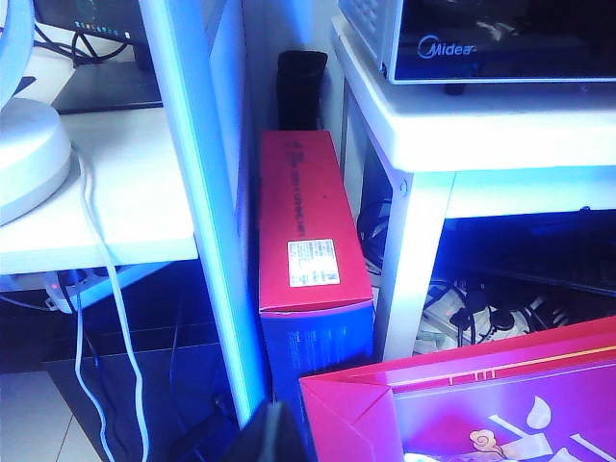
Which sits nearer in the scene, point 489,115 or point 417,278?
point 489,115

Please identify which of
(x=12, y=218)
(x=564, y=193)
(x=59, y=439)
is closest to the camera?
(x=12, y=218)

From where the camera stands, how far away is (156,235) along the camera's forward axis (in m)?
0.32

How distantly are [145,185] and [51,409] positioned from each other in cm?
93.6

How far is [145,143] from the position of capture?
0.43 metres

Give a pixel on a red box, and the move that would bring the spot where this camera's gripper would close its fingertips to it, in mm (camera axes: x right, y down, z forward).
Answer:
(303, 232), offset (-5, -38, 390)

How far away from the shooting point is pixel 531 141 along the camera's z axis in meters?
0.34

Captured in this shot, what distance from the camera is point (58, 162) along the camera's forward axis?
356mm

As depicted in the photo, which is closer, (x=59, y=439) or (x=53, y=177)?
(x=53, y=177)

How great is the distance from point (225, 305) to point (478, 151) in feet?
0.78

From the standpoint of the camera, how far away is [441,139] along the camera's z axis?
1.093ft

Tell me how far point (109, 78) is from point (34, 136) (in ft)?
0.87

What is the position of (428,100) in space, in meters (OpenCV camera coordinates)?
(0.094, -0.110, 0.366)

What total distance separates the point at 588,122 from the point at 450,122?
0.11 m

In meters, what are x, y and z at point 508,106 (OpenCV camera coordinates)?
(0.156, -0.102, 0.357)

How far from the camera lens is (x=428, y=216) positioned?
386 millimetres

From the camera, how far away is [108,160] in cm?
40.1

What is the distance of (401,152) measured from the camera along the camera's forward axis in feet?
1.12
